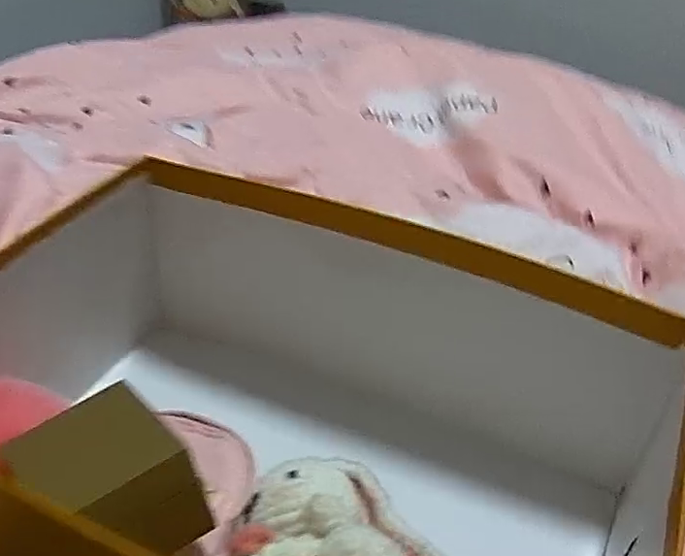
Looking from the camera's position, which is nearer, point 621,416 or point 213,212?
point 621,416

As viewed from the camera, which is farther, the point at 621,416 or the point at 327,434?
the point at 327,434

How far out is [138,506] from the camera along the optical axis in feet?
0.765

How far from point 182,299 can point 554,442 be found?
0.228 m

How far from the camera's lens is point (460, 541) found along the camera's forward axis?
0.327 m

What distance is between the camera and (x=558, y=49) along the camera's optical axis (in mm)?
1994

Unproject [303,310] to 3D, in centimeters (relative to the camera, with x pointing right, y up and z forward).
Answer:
(-2.1, -1.7, 39.3)

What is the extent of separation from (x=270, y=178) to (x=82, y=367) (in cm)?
27.8

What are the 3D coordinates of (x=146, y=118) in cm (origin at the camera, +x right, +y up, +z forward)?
(-20.7, 17.9, 76.8)

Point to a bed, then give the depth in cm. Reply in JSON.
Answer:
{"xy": [544, 169], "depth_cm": 71.0}

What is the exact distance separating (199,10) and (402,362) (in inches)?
80.89

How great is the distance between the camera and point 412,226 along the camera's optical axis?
1.126 feet

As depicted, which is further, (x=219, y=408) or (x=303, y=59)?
(x=303, y=59)

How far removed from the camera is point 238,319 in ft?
1.370

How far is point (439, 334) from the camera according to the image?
1.193 ft

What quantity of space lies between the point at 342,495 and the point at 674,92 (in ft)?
6.557

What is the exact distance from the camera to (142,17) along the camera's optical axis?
2.163m

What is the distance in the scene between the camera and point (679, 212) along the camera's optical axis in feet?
2.347
